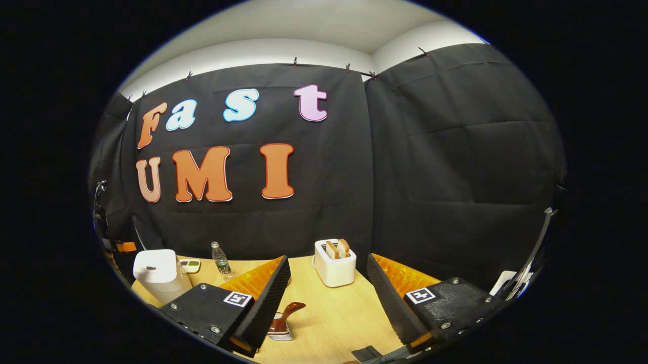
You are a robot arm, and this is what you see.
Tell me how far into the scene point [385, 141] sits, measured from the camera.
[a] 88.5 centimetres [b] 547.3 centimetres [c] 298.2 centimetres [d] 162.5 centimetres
[a] 88.5 centimetres
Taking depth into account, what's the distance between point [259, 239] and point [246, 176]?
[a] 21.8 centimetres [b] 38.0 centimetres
[b] 38.0 centimetres
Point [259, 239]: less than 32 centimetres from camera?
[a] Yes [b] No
[b] No
